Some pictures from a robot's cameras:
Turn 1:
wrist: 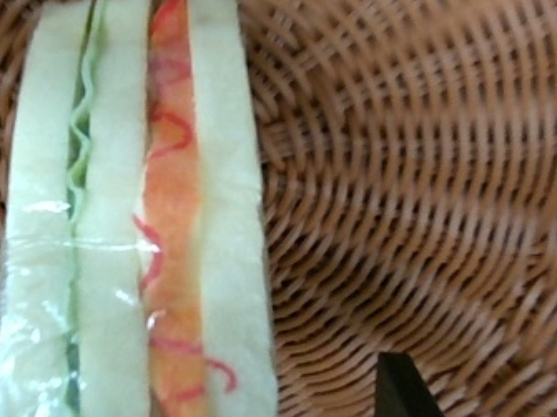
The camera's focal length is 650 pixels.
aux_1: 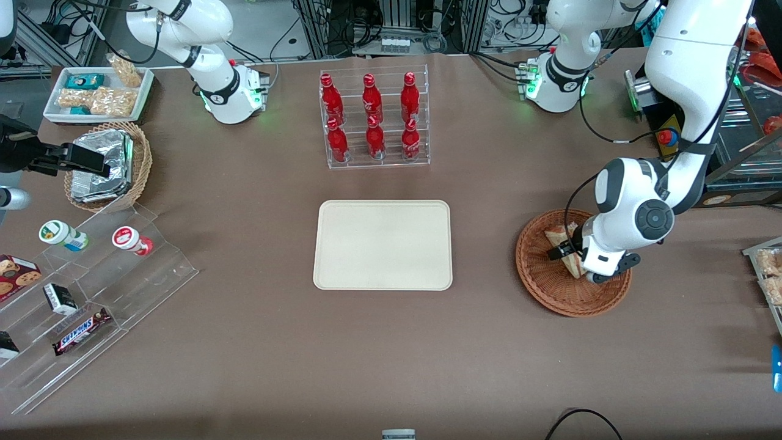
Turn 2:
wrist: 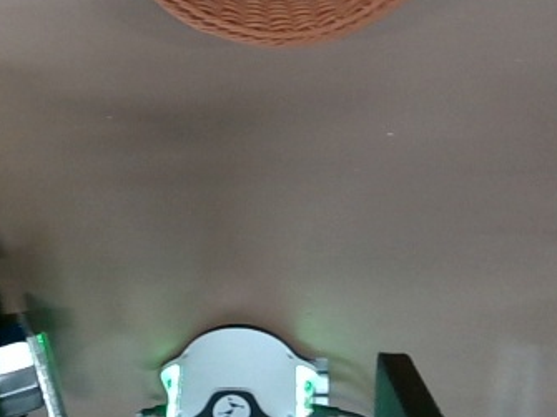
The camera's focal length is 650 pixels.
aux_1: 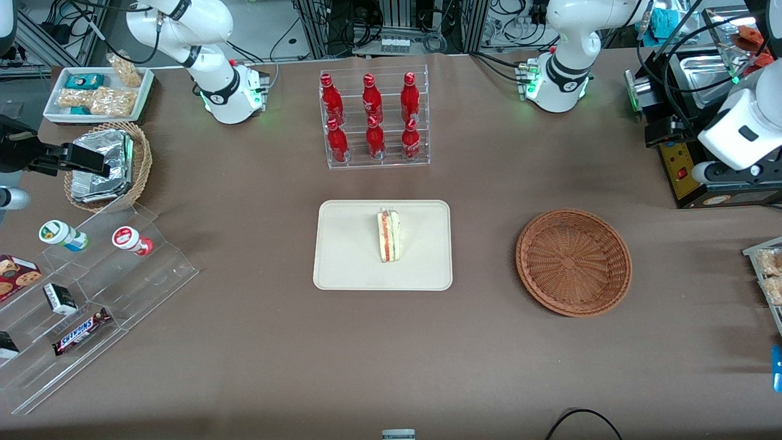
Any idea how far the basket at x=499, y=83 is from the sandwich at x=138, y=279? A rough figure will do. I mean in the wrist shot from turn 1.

About 11 cm apart.

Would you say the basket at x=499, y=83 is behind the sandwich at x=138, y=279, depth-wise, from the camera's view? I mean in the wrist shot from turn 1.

yes

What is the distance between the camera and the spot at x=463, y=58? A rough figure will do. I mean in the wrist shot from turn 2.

59 cm or so.

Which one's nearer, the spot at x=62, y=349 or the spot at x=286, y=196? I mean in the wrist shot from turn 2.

The spot at x=286, y=196, it seems.

